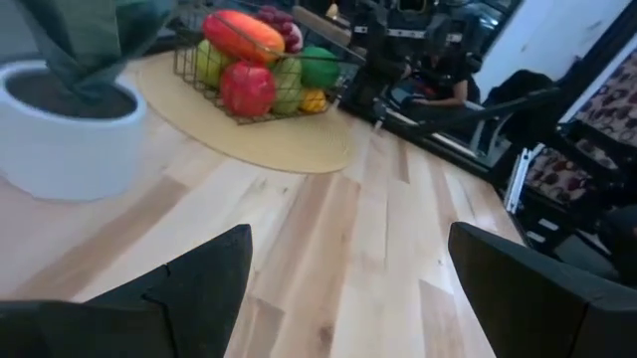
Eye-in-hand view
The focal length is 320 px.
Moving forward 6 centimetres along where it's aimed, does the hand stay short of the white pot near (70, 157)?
Yep.
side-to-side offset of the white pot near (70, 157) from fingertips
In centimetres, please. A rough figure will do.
20 centimetres to the left.
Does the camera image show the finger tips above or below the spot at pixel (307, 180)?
Below.
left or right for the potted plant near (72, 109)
Left.
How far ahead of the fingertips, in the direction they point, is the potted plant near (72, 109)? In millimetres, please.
143 millimetres.
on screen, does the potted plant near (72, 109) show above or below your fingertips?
Above.
